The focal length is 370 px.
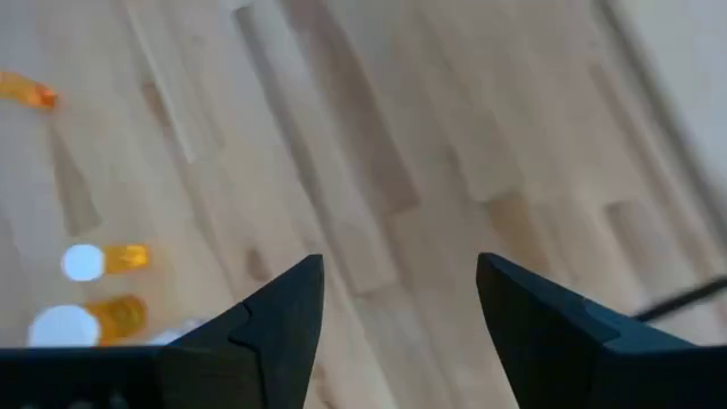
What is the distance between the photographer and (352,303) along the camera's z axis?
1.028 feet

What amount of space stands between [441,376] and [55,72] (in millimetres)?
440

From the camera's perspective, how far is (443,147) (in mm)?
314

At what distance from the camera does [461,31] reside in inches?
12.48

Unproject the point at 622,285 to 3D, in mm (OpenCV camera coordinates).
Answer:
(216, 67, 301)

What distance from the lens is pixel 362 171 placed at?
317 mm

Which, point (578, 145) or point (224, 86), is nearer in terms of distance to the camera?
point (578, 145)

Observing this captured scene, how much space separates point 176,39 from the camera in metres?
0.336

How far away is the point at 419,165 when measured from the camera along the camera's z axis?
1.032ft

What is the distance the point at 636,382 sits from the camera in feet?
0.166

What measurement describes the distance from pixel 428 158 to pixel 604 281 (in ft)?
0.586

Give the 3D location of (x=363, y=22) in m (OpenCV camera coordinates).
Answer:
(0.000, -0.160, 0.324)

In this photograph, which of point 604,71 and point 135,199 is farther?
point 135,199

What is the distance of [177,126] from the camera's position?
33.2cm

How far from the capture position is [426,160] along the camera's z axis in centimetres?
31.4

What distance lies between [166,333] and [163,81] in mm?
223

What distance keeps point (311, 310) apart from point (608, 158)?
1.032ft

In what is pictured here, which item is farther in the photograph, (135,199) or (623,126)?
(135,199)

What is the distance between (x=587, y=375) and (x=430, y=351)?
0.266 m

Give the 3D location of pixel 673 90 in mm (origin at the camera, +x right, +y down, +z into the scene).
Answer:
(262, -96, 304)

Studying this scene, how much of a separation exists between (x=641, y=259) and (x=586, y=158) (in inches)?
3.79
